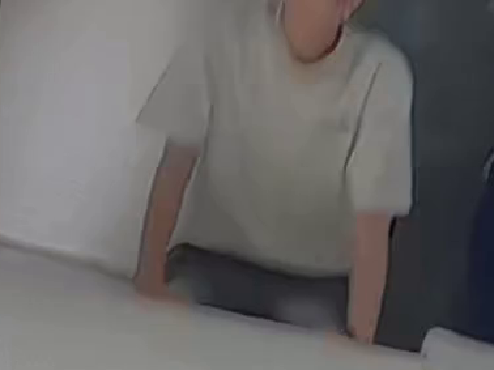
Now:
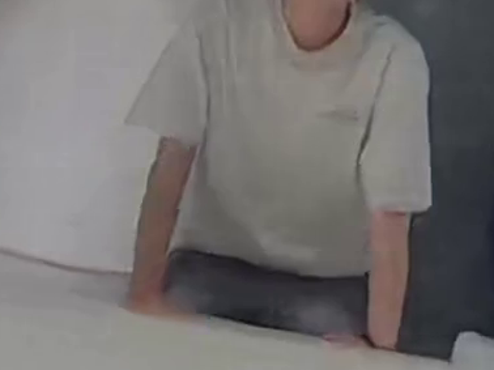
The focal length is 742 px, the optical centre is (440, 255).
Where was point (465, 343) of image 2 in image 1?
[436, 337]
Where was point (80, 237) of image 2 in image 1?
[84, 229]
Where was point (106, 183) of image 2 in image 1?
[108, 176]
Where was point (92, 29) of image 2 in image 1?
[98, 28]
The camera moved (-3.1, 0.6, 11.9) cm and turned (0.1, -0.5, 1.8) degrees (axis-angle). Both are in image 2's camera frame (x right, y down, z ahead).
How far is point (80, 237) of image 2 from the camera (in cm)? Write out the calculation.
Match in image 1: (84, 229)
Lens distortion: too large to triangulate
Estimated depth ≈ 247.1 cm
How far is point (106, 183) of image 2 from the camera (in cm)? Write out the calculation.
Match in image 1: (108, 176)
Lens distortion: too large to triangulate
Estimated depth ≈ 244.0 cm
